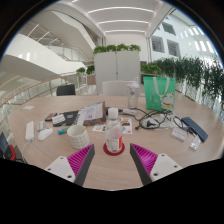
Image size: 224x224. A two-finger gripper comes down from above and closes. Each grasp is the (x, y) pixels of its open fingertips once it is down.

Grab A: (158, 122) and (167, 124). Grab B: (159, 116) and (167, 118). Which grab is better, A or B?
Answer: B

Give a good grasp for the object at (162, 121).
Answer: [[157, 116], [168, 119]]

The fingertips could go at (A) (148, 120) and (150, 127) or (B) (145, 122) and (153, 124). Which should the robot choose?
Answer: A

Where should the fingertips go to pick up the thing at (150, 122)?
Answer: [[146, 120], [150, 127]]

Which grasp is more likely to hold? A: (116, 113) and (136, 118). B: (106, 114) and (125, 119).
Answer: B

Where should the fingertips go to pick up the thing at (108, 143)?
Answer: [[101, 118], [124, 118]]

